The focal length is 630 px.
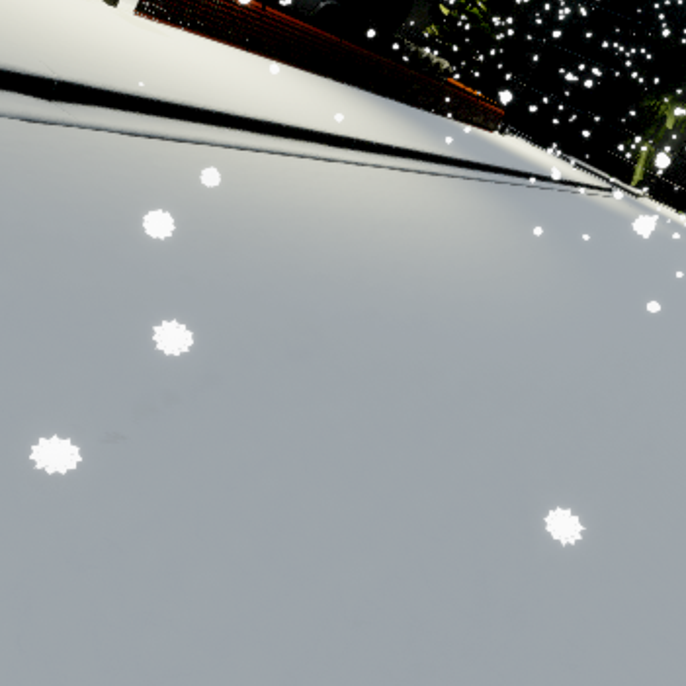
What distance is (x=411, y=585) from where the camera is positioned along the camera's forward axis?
2461 mm

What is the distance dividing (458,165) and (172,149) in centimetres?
847

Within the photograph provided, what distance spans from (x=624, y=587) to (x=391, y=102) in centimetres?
1606

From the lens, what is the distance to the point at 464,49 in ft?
149

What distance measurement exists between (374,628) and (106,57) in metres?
6.24

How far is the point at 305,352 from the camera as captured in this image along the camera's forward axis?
3527 mm

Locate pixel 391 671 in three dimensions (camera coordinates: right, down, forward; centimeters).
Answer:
(15, 102, 213)

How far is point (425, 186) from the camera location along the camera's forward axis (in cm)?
968

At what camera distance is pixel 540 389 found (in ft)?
15.4

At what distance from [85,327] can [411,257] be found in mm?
3810

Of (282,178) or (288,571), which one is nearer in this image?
(288,571)

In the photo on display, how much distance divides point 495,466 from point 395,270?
2407 millimetres

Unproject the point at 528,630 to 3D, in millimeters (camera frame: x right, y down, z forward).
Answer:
(697, 1072, 2569)

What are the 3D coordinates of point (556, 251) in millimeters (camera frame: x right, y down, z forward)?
(3326, -1492, 9916)

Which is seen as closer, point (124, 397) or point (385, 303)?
point (124, 397)

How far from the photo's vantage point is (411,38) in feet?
163

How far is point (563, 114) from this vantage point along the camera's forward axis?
42.2 metres

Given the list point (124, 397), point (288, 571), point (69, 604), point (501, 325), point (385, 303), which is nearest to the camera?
point (69, 604)

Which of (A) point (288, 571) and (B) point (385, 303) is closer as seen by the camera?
(A) point (288, 571)

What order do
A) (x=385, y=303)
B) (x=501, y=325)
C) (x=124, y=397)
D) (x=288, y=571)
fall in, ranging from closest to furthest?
1. (x=288, y=571)
2. (x=124, y=397)
3. (x=385, y=303)
4. (x=501, y=325)

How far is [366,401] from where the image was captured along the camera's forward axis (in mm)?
3394

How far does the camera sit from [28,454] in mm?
2095

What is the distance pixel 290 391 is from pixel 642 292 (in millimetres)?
8767
